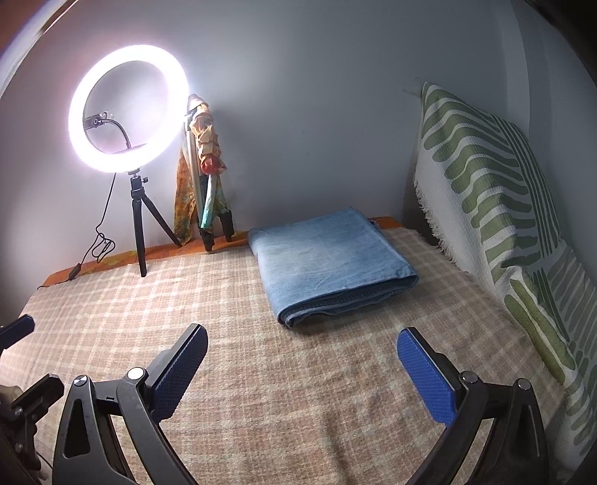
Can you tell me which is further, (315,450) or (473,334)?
(473,334)

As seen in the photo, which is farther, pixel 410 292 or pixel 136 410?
pixel 410 292

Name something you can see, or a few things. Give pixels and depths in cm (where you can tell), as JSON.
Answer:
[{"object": "black tripod", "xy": [138, 214], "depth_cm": 38.5}, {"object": "green-striped pillow", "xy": [496, 208]}]

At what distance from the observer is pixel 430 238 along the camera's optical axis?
51.1 cm

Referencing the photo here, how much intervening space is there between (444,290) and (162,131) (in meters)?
0.616

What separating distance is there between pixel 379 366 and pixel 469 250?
35.8 centimetres

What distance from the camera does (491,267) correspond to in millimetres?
351

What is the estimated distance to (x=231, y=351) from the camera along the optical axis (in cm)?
26.6

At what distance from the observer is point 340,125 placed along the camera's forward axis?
1.549ft

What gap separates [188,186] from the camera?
44.4 cm

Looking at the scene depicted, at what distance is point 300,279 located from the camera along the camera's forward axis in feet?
1.111

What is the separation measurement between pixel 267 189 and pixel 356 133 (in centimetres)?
26.2

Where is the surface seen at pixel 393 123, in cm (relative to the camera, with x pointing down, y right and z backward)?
(-35.3, 24.2, -49.0)

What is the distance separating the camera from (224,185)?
0.491 metres

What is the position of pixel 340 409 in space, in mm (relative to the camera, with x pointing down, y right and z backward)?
(160, 43, -202)

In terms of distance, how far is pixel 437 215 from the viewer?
47.1 centimetres

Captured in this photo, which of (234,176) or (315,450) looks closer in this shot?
(315,450)

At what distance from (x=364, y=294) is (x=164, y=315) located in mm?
313
